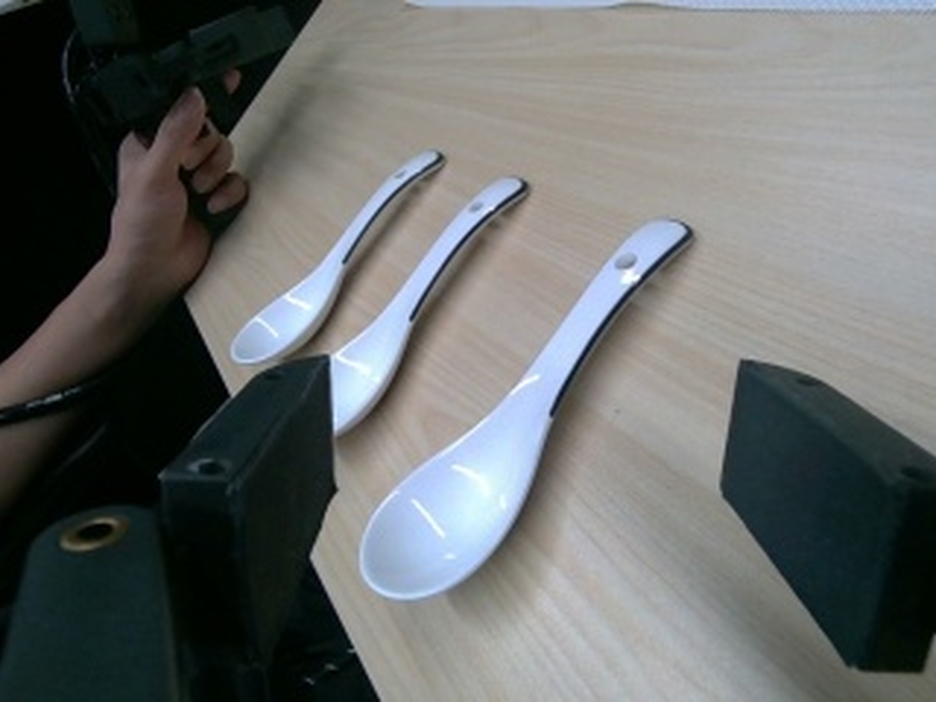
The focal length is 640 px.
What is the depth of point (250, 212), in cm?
44.0
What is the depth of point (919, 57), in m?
0.16
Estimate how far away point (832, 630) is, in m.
0.08
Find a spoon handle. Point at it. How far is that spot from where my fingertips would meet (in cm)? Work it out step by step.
Where the fingertips would meet: pixel (517, 388), depth ≈ 11.2 cm
Spoon handle: pixel (659, 241), depth ≈ 18.4 cm
Ahead = object depth - fingertip depth = 18.4 - 11.2 = 7.2 cm
Right of the fingertips ≈ 4.7 cm
Down from the fingertips ≈ -3.8 cm
Total distance = √(ahead² + right² + down²) = √(7.2² + 4.7² + (-3.8)²) = 9.4 cm
